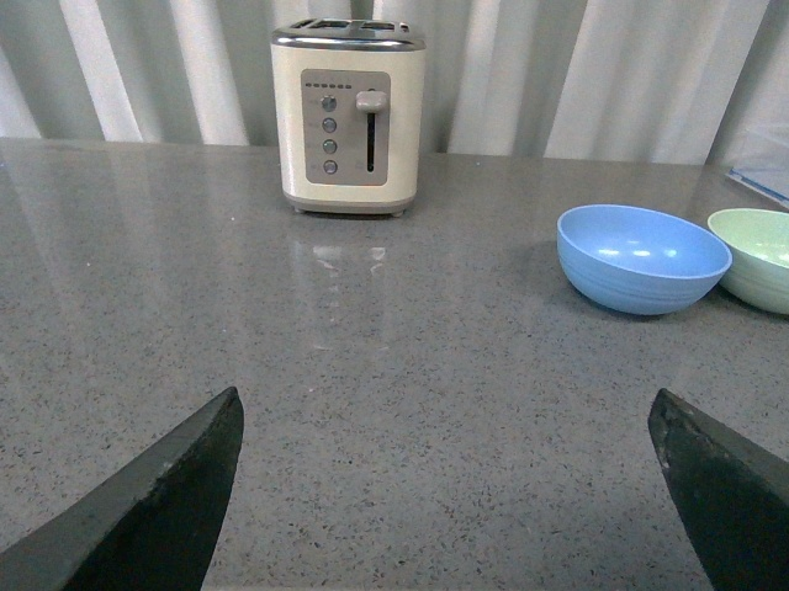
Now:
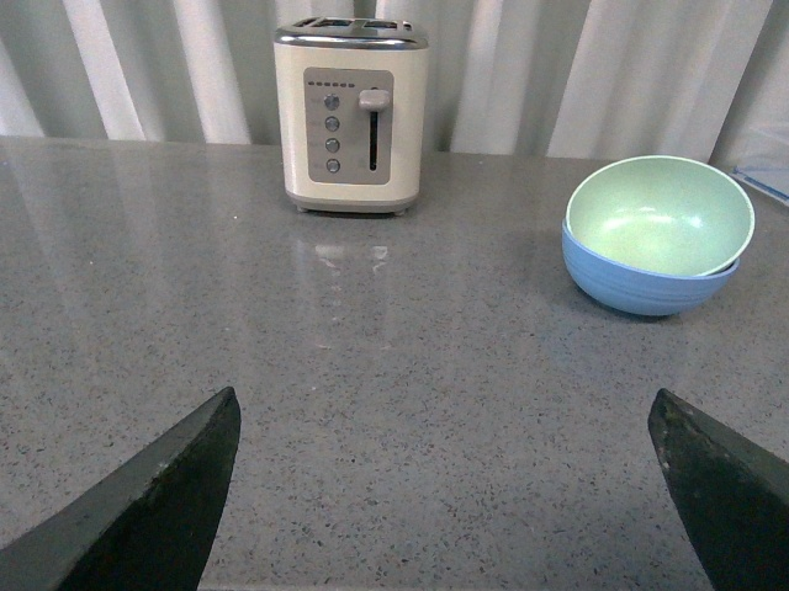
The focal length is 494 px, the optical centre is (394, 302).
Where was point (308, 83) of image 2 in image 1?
[306, 84]
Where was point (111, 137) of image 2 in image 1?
[108, 138]
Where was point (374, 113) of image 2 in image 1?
[371, 115]
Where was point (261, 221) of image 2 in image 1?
[259, 222]
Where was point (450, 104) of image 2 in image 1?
[447, 105]
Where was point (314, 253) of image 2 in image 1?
[312, 254]
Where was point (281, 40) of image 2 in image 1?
[278, 41]
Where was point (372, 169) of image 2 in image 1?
[370, 170]
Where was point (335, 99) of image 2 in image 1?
[333, 100]
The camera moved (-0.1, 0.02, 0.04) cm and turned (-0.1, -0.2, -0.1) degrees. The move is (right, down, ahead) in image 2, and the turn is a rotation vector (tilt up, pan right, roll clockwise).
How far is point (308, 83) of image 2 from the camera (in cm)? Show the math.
In image 1: (306, 84)
Lens distortion: small
Without the rotation = (306, 84) rotated by (0.1, 0.2, 0.1) degrees = (308, 83)
Parallax in x = 308 − 308 = 0 px, too small to triangulate
Estimated depth ≈ 45.8 cm
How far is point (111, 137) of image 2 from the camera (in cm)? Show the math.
In image 1: (108, 138)
Lens distortion: small
Without the rotation = (108, 138) rotated by (0.1, 0.2, 0.1) degrees = (110, 137)
Parallax in x = 110 − 111 = -1 px, too small to triangulate
Estimated depth ≈ 79.3 cm
